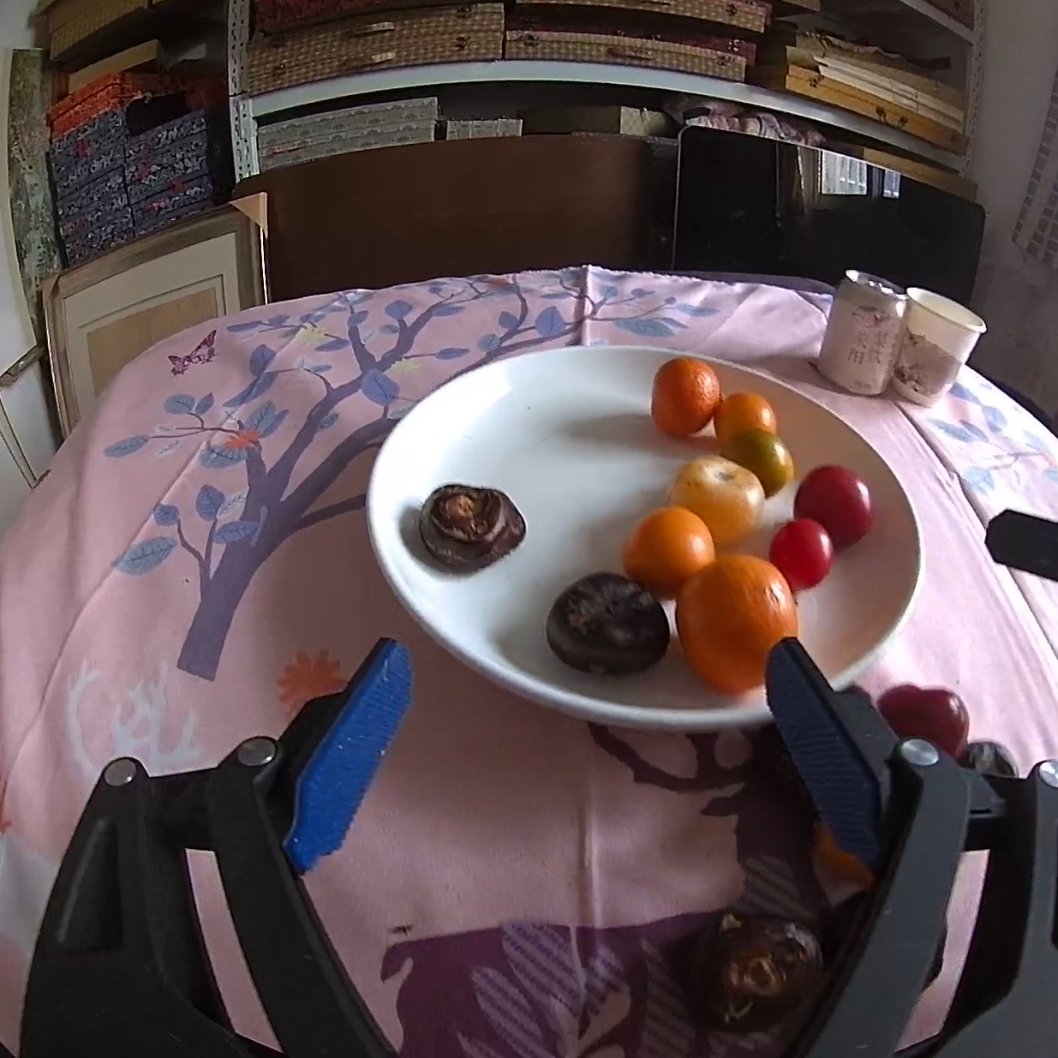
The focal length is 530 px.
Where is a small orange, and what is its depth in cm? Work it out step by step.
Pixel: (687, 394)
Opposite edges: (679, 436), (691, 358)
Apparent size = sqrt((691 - 679)^2 + (436 - 358)^2) = 79 px
True size: about 4.4 cm
Depth = focal length * true size / apparent size = 530 * 4.4 / 79 = 29.5 cm
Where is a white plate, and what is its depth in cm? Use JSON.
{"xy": [553, 429], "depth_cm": 30.0}
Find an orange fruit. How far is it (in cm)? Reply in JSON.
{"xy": [734, 607], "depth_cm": 15.4}
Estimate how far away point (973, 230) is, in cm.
100.8
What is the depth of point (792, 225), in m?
0.994
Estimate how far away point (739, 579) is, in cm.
15.9
